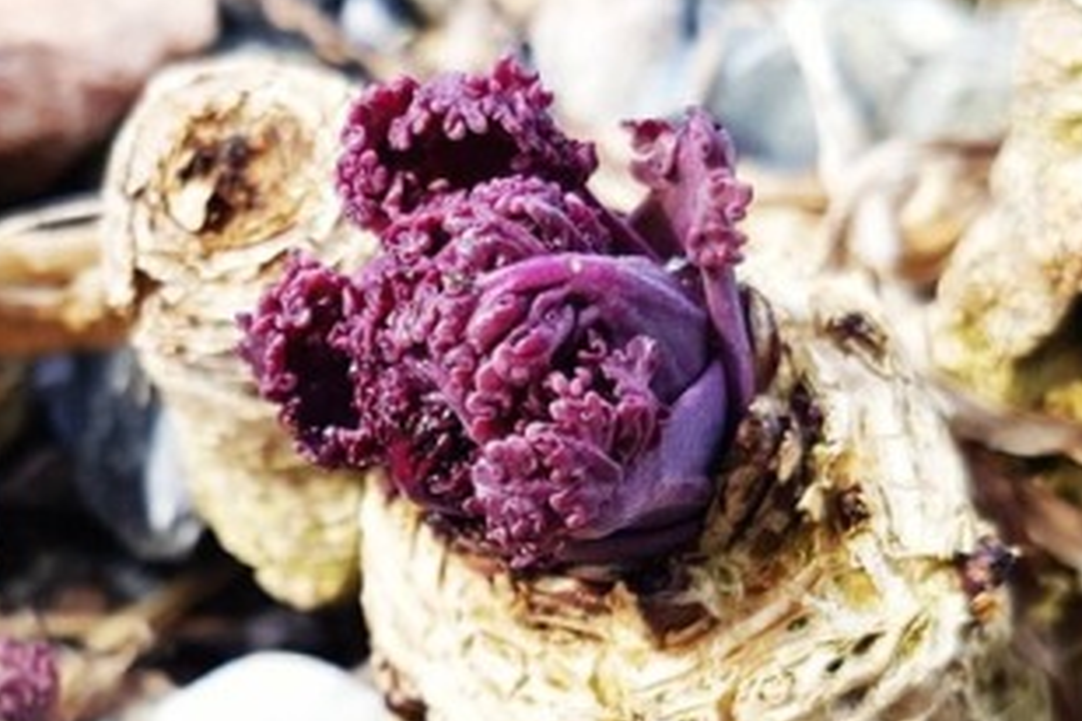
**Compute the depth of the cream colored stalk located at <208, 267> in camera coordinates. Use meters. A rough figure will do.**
Close to 0.25 m.

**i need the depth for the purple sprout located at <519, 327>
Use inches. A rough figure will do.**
8 in or so.

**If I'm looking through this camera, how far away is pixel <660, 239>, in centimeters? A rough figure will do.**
The camera is 22 cm from pixel <660, 239>.

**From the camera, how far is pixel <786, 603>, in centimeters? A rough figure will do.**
Roughly 22 cm.

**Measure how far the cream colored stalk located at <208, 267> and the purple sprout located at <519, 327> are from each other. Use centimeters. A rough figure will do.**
Estimated: 5 cm.

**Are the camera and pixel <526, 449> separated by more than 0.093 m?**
Yes.

